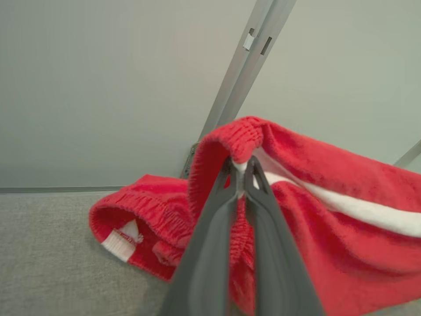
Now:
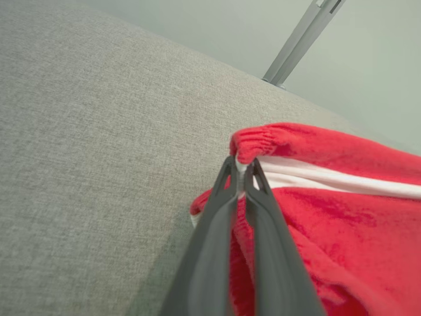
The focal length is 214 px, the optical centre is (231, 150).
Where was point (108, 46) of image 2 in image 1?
out of view
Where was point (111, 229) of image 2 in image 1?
out of view
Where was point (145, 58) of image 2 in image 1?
out of view
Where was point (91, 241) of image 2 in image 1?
out of view
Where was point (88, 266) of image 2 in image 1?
out of view
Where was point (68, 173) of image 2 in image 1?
out of view
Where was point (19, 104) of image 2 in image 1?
out of view
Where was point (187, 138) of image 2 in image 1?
out of view
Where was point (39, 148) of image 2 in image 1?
out of view
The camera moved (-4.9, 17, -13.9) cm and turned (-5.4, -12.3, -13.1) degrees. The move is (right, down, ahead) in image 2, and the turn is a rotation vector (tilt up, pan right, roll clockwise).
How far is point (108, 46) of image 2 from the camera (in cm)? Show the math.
Same point in image 1: out of view, so can't triangulate
Depth by eye: about 21.3 cm
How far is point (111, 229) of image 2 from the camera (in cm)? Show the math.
Same point in image 1: out of view, so can't triangulate
Depth by eye: about 11.7 cm
